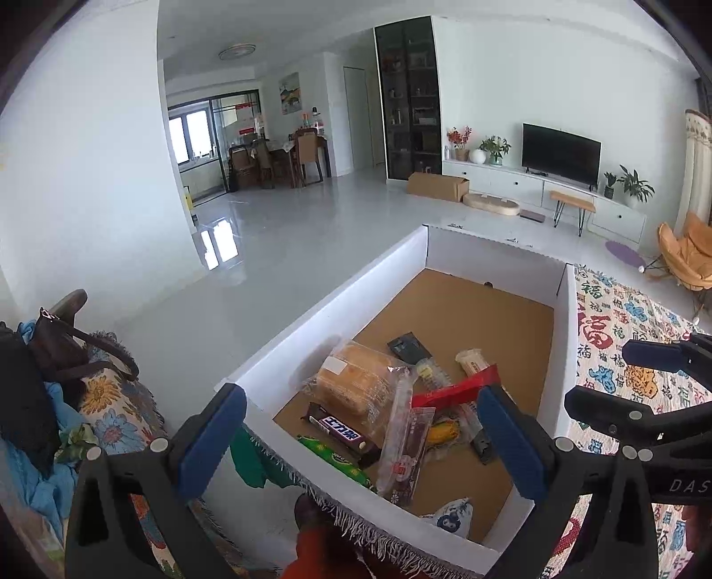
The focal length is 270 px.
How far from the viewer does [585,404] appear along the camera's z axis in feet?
0.310

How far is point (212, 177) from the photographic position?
13.653 feet

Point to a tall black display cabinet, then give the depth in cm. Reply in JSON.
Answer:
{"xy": [409, 98], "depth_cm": 249.3}

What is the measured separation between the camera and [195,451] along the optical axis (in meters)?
0.062

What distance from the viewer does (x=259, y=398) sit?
288mm

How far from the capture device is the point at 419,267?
1.812ft

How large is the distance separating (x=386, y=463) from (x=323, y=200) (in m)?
3.116

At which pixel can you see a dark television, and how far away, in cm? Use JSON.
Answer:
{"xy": [560, 154], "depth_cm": 186.8}

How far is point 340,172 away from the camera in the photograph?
13.179 feet

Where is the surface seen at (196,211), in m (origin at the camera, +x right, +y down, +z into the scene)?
(-2.590, -1.497, 3.584)

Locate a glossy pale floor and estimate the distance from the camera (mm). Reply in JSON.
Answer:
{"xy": [312, 231], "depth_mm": 2248}

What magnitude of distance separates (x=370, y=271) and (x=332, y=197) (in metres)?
2.964

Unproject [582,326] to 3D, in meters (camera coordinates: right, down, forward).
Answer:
(0.414, 0.036, 0.387)

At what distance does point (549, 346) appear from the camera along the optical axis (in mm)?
362

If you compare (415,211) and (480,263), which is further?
(415,211)

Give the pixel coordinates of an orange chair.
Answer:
(685,253)

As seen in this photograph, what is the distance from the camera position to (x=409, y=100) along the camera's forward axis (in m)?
2.511

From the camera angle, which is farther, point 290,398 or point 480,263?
point 480,263

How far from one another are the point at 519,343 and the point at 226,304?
4.993 feet

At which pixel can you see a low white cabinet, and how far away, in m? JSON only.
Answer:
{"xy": [511, 180], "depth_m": 2.283}

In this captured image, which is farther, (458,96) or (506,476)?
(458,96)

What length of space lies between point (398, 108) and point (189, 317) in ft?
10.256
